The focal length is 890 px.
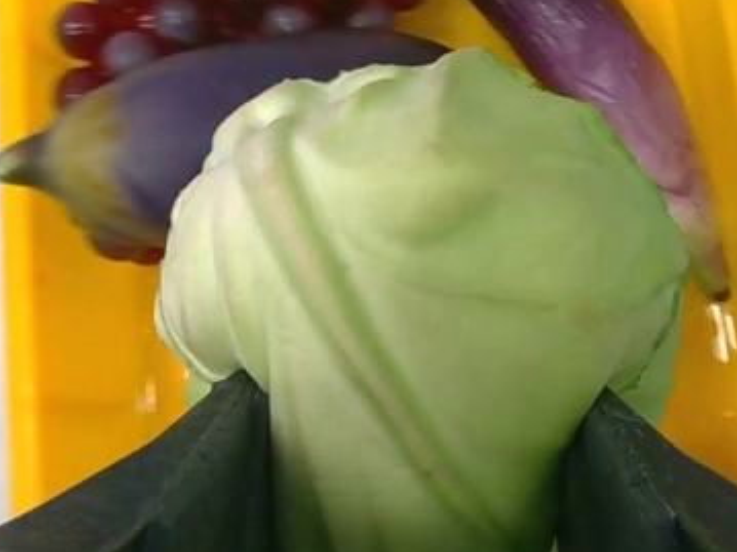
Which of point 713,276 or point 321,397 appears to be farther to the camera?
point 713,276

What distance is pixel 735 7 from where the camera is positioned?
0.826ft

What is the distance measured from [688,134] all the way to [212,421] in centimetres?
21.8

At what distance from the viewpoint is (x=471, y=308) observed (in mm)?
118

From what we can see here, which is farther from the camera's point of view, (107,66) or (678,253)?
(107,66)

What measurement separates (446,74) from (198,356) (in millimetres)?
55

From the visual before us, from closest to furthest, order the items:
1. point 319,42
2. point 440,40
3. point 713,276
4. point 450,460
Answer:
1. point 450,460
2. point 319,42
3. point 713,276
4. point 440,40

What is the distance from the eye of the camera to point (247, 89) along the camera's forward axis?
246 millimetres

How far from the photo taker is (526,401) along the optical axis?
0.391 ft

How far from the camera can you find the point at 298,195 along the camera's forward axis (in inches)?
4.88

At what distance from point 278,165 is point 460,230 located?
0.091ft

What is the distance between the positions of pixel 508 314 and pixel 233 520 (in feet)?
0.143

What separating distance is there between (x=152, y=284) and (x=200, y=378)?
0.740 ft

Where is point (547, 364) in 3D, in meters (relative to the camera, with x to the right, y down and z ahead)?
(0.024, 0.012, 0.119)

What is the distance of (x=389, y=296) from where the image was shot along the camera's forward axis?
0.388 feet

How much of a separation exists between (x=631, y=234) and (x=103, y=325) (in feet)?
0.772

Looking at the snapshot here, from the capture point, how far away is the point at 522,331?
0.119 meters

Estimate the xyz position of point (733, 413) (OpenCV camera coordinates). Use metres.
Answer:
(0.122, 0.046, 0.288)

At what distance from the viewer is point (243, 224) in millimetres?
127

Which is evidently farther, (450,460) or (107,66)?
(107,66)

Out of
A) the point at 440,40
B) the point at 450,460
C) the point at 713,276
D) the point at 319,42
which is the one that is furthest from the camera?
the point at 440,40

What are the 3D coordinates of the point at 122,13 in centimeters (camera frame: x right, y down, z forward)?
(-8.5, -9.2, 31.9)

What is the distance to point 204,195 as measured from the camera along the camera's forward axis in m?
0.136
